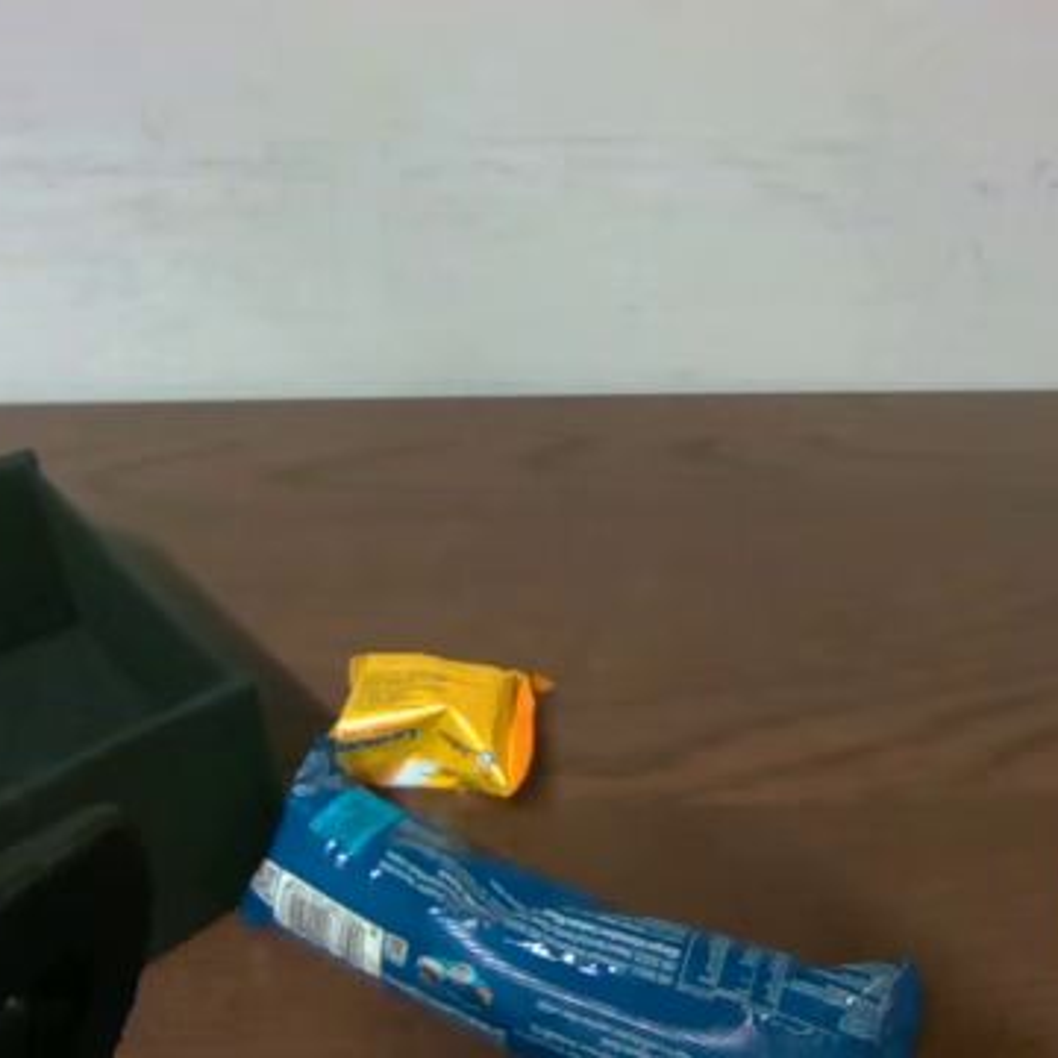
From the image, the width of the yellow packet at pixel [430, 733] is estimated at 4 centimetres.
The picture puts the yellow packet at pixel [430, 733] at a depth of 31 centimetres.
